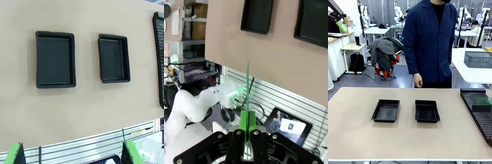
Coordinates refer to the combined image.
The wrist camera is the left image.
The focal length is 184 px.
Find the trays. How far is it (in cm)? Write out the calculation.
Position in the image: (56, 59)
Edge pixels: (55, 32), (56, 88)
Size in the image = √((56 - 55)² + (88 - 32)²) = 56 px
True size ≈ 19.0 cm
Distance from the camera = focal length × true size / size in the image = 184 × 19.0 / 56 = 62.4 cm
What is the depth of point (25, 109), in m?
0.60
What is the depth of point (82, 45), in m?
0.68
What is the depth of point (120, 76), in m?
0.74
